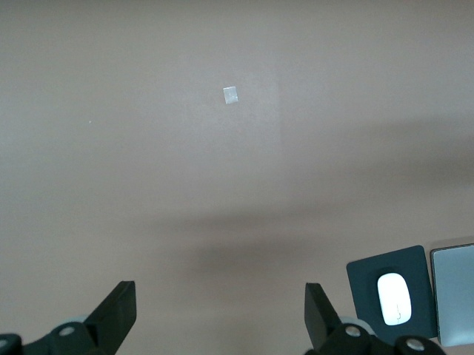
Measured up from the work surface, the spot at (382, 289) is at 0.015 m.
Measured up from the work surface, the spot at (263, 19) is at 0.000 m.
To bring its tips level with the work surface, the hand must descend 0.408 m.
